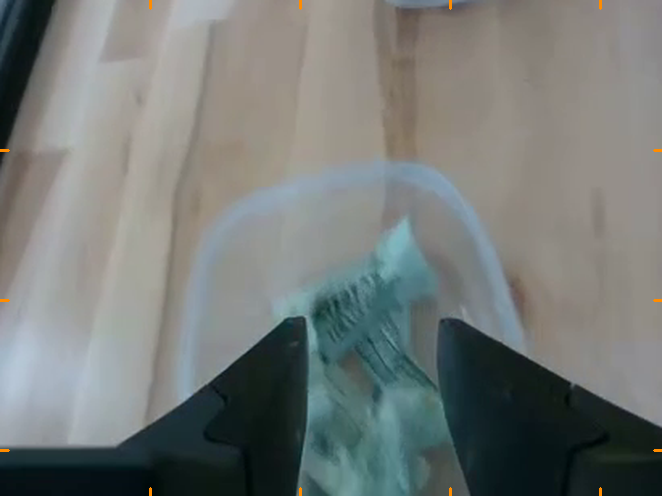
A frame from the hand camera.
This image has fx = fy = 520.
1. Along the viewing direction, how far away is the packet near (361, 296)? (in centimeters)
17.5cm
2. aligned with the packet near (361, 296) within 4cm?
yes
